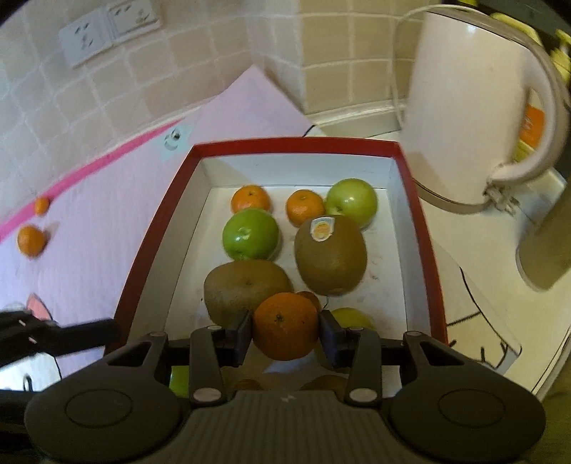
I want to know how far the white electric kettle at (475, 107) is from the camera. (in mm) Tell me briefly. I'd say 184 mm.
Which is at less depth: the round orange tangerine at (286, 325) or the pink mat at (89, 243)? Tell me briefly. That's the round orange tangerine.
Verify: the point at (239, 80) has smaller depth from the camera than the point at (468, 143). No.
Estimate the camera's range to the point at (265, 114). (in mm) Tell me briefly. 345 mm from the camera.
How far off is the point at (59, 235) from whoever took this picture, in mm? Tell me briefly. About 313 mm from the camera.
